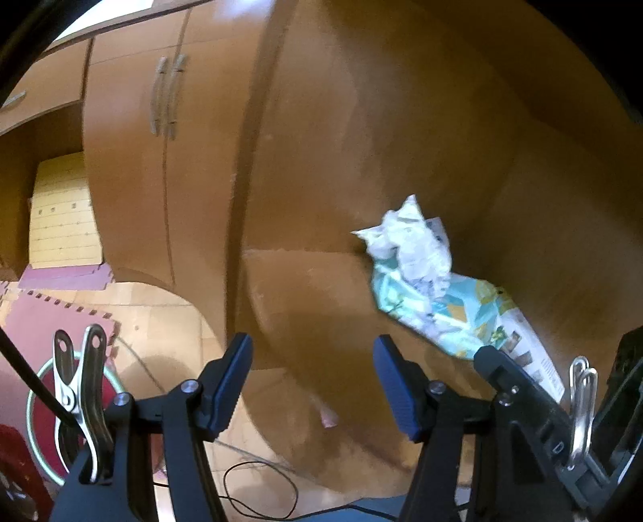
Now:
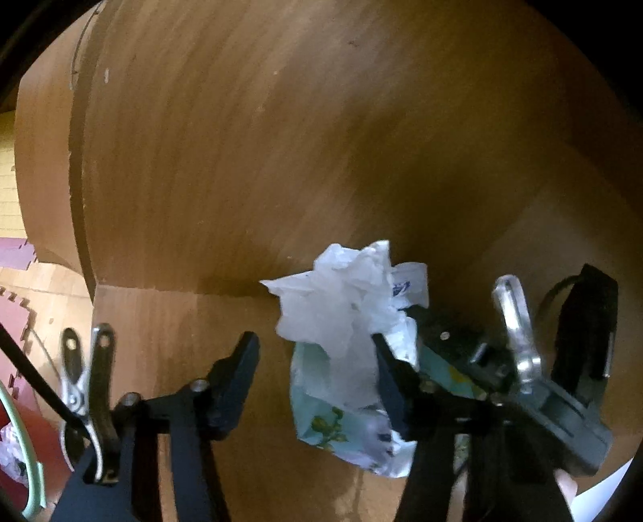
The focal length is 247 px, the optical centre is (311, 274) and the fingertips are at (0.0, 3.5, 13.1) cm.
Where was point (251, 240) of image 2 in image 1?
[339, 211]
